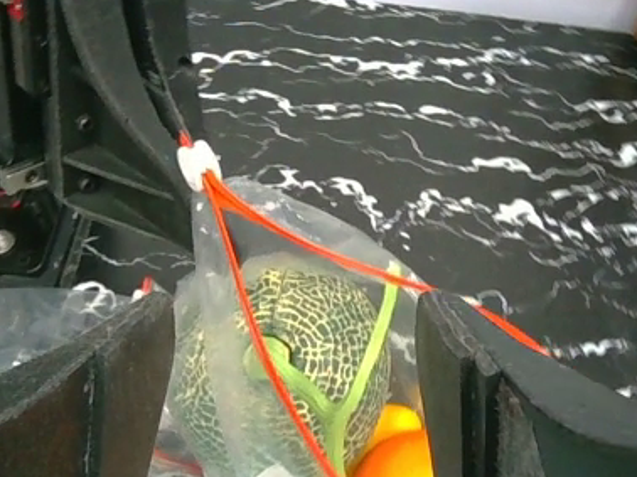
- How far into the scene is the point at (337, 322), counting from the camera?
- ~10 inches.
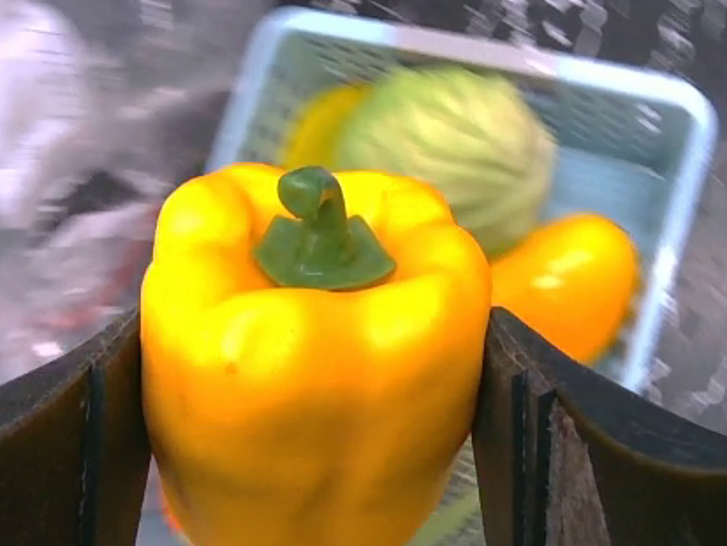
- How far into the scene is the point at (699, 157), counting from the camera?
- ~11 inches.
